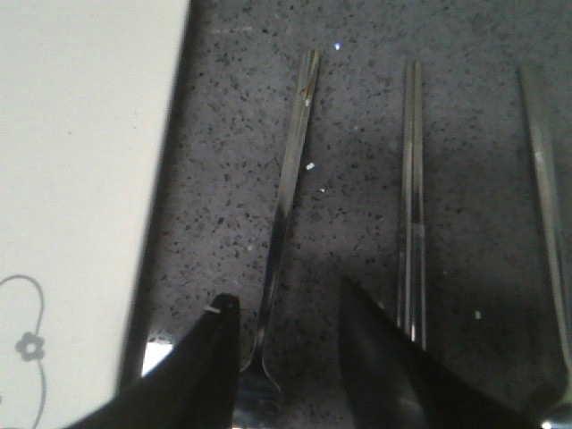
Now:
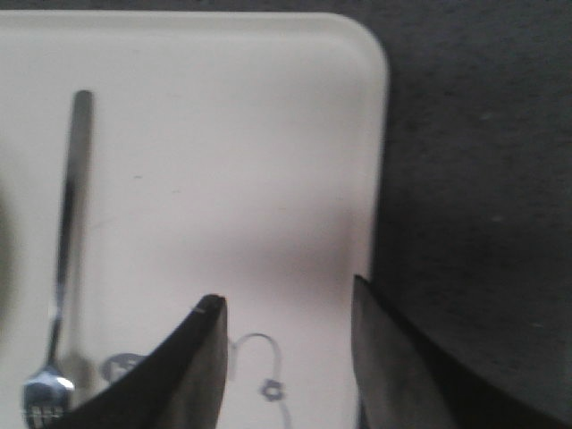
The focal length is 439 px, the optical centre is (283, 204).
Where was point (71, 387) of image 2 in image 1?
out of view
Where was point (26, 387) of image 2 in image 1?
out of view
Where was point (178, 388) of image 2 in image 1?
on the gripper
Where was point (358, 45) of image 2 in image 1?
out of view
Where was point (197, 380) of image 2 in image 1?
on the gripper
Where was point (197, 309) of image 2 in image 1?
on the gripper
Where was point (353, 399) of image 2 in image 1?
[119, 360]
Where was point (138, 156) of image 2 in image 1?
out of view
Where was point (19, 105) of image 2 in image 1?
out of view
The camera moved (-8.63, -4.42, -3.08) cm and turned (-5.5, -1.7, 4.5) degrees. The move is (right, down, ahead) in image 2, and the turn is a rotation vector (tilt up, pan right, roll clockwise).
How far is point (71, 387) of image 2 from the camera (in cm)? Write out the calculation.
In image 1: out of view, so can't triangulate
Depth ~ 21.4 cm
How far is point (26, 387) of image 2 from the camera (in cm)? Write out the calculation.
In image 1: out of view, so can't triangulate
Depth ~ 20.7 cm
